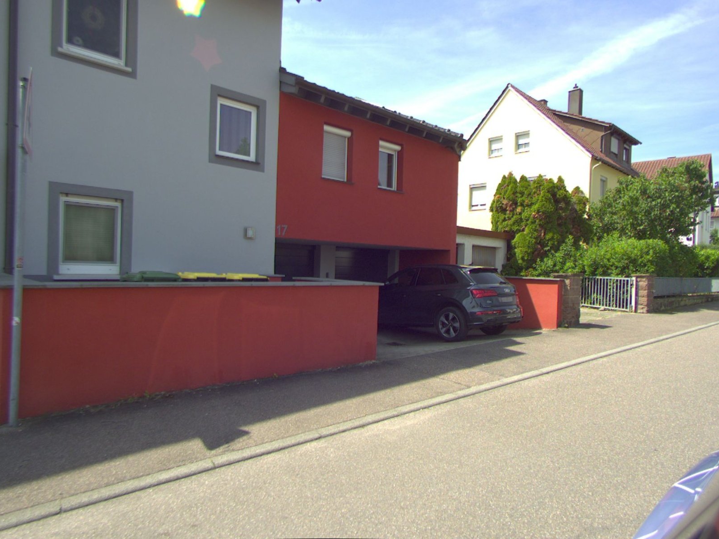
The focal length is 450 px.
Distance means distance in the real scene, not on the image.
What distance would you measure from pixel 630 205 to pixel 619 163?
596 centimetres

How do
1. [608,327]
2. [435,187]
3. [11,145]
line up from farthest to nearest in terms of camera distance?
[435,187] > [608,327] > [11,145]

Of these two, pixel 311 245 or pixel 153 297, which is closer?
pixel 153 297

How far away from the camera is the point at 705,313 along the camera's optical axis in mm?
14885

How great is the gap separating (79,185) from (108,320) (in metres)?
3.20

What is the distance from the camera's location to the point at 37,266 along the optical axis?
6.10 m

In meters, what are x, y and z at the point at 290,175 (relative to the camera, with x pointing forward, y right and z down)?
(9.09, -1.42, -1.87)

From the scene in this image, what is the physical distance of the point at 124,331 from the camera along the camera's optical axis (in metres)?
4.41

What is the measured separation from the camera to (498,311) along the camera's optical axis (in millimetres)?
9313

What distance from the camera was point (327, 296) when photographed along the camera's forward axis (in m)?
6.12

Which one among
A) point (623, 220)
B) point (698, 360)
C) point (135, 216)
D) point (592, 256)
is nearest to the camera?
point (135, 216)

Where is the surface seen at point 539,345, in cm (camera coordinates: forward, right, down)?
(857, 332, 136)

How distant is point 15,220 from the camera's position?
584cm

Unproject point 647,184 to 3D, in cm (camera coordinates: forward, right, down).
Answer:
(1668, 1027, -295)

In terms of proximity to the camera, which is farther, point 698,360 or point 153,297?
point 698,360

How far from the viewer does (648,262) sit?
50.7ft

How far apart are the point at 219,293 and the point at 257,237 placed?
3.67 m

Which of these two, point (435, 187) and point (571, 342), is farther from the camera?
point (435, 187)

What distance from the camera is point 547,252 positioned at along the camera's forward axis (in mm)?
17744

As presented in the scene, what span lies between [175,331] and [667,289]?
16.7 metres

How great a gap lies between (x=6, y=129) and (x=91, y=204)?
142 cm

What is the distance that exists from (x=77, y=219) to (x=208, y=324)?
10.8 feet

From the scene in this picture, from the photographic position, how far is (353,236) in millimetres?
10326
